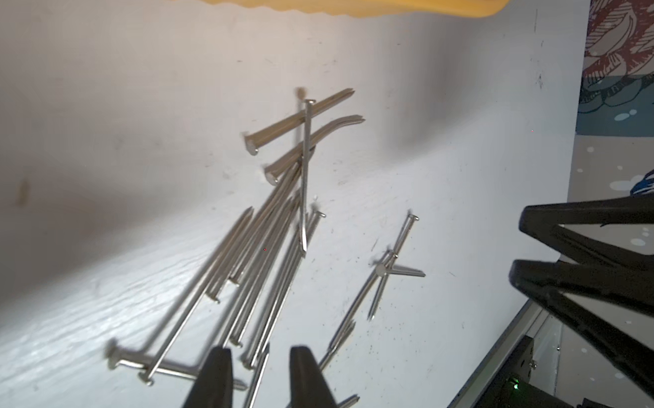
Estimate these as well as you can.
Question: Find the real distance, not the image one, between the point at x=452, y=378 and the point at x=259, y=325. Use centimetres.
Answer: 27.8 cm

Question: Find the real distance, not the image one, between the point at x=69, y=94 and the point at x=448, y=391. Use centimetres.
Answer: 39.8 cm

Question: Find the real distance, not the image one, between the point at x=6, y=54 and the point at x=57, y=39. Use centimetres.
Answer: 1.4 cm

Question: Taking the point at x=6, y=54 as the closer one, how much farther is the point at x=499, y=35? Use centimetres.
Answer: 24.1 cm

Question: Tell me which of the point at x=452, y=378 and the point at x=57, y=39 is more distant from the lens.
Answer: the point at x=452, y=378

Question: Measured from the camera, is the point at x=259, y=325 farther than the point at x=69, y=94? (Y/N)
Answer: Y

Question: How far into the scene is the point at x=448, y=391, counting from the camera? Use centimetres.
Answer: 37.3 cm

